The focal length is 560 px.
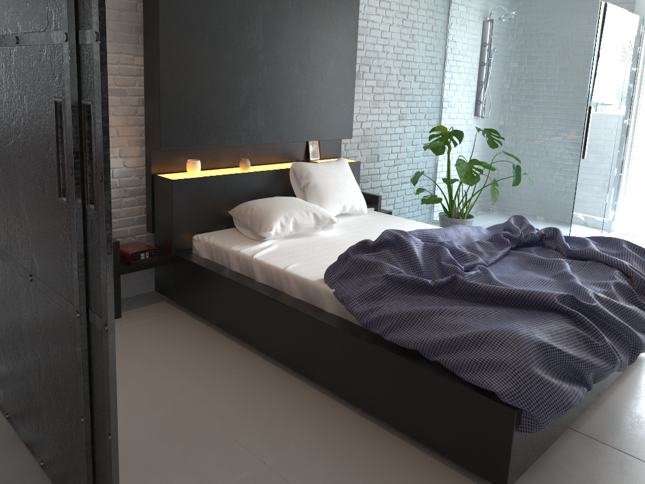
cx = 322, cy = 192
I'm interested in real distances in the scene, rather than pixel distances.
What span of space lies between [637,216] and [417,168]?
89.3 inches

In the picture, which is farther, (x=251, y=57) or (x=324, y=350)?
(x=251, y=57)

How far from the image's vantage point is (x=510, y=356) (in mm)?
1889

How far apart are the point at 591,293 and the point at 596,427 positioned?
0.58 meters

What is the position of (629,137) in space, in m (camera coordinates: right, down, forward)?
(3.02, -0.54, 5.48)

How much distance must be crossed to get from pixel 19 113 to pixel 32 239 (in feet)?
1.28

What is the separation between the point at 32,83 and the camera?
1.60 meters

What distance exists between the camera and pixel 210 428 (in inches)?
86.5

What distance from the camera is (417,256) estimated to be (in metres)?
2.57

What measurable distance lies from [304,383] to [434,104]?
361cm

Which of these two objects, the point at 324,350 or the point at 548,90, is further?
the point at 548,90

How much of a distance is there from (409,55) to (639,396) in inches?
133

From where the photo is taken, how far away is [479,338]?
199 centimetres

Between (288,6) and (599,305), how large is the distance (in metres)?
2.65

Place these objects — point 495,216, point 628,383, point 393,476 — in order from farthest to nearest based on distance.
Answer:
point 495,216 > point 628,383 > point 393,476

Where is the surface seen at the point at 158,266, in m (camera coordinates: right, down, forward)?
(-0.95, 0.43, 3.23)

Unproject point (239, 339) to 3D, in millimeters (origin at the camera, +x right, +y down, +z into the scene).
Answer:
(-444, 781, 2959)

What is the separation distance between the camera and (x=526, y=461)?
1.96 metres

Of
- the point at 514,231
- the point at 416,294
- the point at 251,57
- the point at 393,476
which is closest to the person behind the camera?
the point at 393,476

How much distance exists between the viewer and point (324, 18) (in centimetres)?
399

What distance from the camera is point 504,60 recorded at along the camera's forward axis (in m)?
5.05

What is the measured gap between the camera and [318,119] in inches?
162
